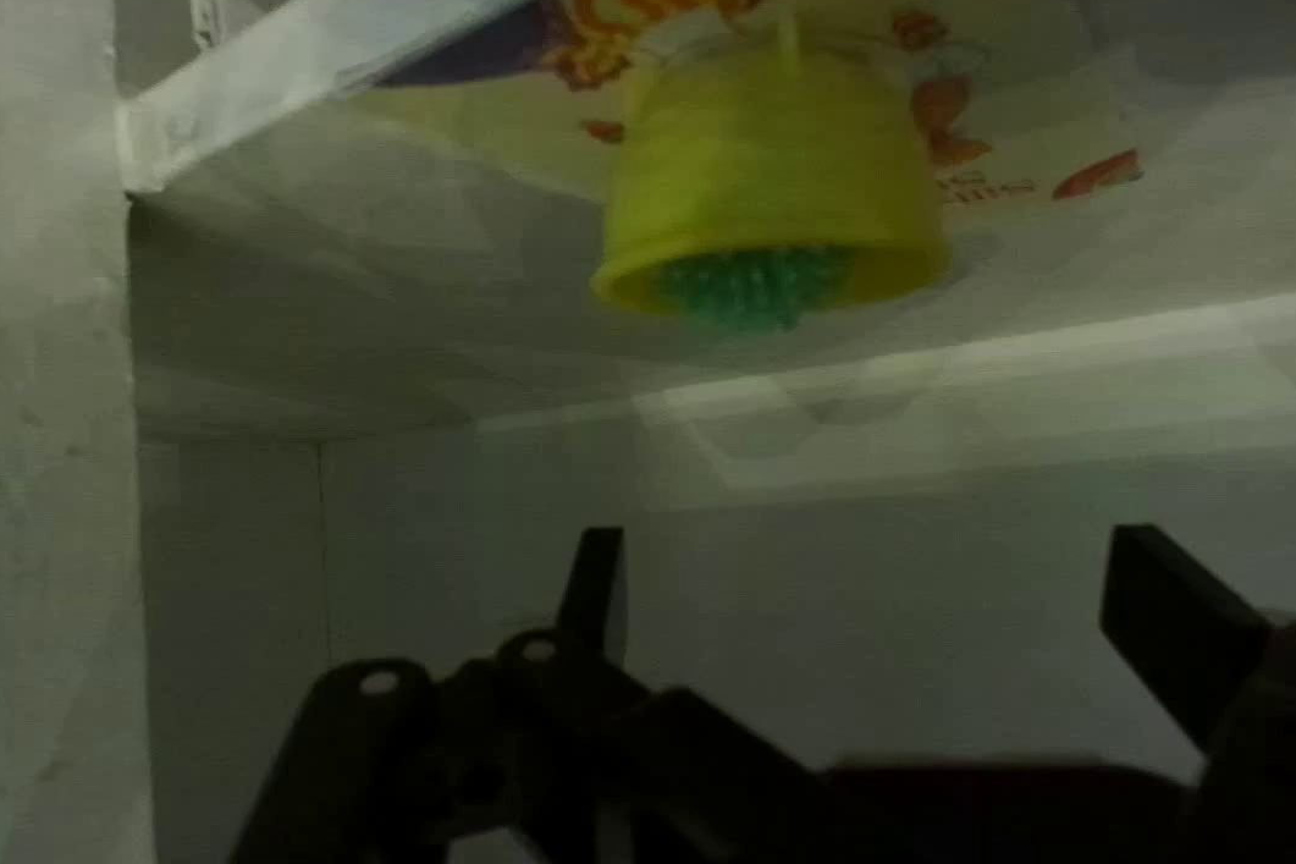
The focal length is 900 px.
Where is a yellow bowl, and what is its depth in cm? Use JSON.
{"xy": [778, 166], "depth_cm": 12.7}
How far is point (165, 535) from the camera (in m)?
0.70
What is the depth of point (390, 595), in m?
0.74
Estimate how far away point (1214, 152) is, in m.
0.21
